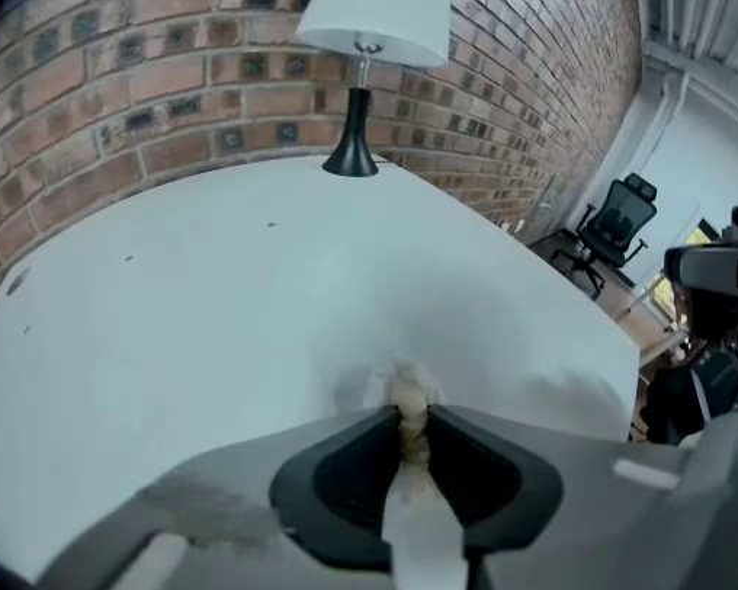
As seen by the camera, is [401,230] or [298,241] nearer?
[298,241]

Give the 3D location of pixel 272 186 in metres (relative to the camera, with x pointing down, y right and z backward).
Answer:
(-0.150, -0.138, -0.285)

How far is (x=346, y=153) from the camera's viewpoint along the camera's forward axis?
0.325 m

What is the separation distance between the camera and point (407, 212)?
0.876 feet

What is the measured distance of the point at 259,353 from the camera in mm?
127

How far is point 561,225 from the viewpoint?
2.119 meters

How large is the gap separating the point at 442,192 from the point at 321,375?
13.66 inches

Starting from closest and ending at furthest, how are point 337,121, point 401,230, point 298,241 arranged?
point 298,241 → point 401,230 → point 337,121

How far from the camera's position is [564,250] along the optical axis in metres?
1.977

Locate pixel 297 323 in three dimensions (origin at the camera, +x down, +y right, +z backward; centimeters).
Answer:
(1.8, -4.8, -14.4)

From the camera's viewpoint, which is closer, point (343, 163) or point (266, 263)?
point (266, 263)

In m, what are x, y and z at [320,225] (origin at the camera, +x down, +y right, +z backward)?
(-0.071, -0.052, -0.224)

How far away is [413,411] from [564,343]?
6.34 inches

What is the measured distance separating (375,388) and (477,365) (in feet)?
0.230

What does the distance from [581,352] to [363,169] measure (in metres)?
0.387

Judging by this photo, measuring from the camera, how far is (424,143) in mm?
503

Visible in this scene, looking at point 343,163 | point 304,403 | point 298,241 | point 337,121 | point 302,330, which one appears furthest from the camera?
point 337,121

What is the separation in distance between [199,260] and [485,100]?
78.4 centimetres

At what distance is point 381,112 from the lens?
1.304 feet

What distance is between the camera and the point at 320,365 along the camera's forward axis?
4.97 inches

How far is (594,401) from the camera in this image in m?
0.110

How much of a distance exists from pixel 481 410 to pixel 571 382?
0.093 meters

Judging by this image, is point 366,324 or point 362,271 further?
point 362,271
